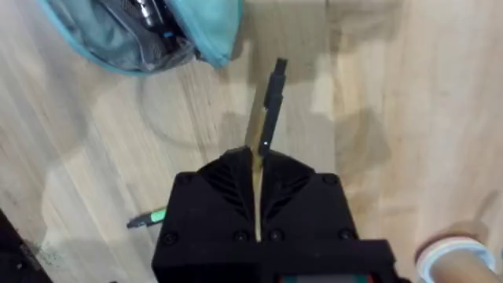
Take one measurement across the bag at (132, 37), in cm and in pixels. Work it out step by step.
Physical span ~ 9.8 cm
Edges: (64, 37), (235, 37)
Span in pixels = 235 - 64 = 171 px
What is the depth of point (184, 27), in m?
0.159
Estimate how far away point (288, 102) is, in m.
0.271
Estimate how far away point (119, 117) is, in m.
0.278
